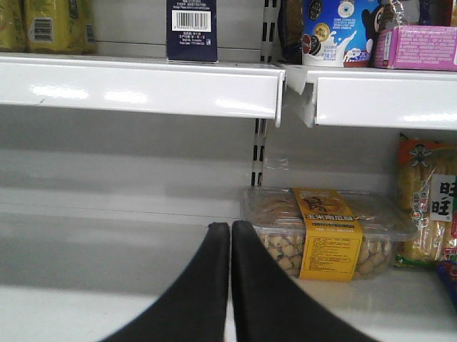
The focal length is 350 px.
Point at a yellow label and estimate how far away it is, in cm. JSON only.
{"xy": [333, 231], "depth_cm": 46.2}
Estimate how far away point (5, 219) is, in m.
0.655
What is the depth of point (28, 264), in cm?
52.3
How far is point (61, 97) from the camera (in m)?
0.236
